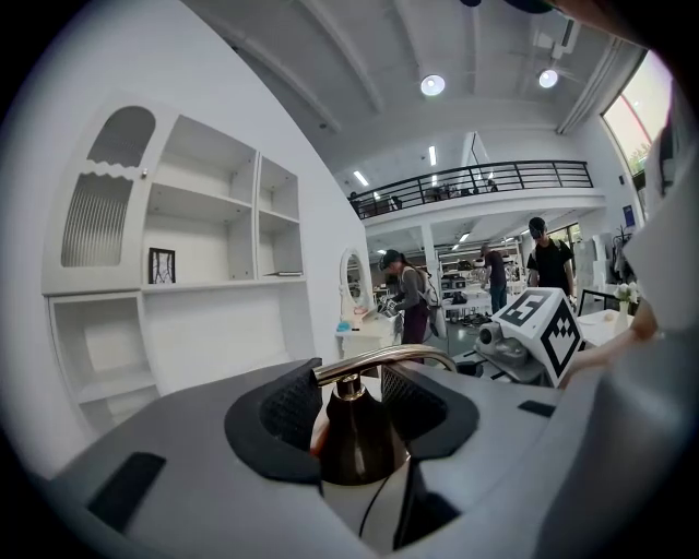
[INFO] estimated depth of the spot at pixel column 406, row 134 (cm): 358
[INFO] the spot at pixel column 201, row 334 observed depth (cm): 55
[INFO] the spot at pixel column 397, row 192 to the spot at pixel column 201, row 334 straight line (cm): 505
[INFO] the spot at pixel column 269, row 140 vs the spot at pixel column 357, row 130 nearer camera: spot at pixel column 269, row 140
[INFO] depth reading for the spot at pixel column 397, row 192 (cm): 431
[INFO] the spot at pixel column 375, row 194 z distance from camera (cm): 448
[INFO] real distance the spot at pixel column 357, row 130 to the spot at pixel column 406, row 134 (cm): 137
